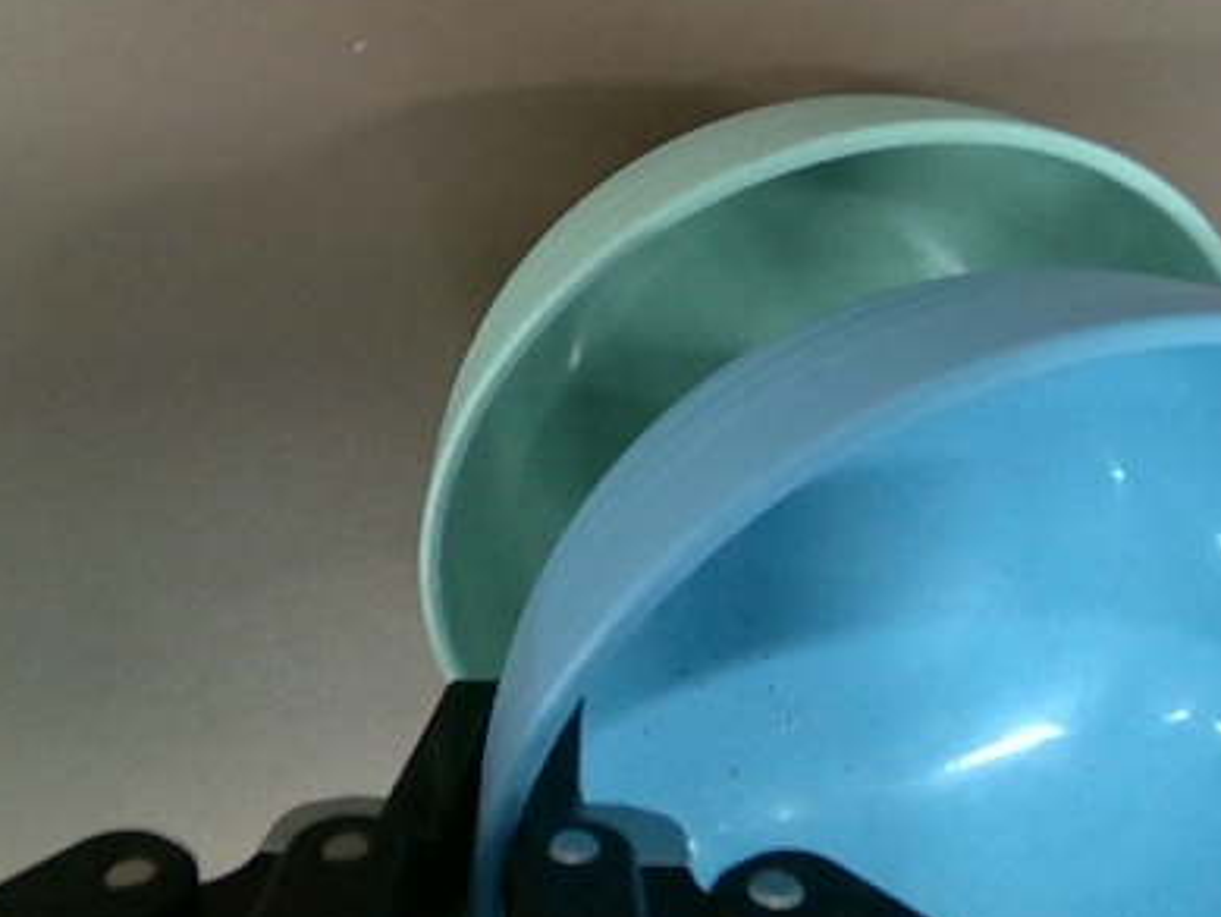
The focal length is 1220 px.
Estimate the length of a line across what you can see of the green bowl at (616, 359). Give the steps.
True size ≈ 11.2 cm
Opposite edges: (427, 488), (1098, 145)
Apparent size = √((1098 - 427)² + (488 - 145)²) = 754 px
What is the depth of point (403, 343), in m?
0.23
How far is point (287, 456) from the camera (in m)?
0.24
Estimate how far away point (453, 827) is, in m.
0.13
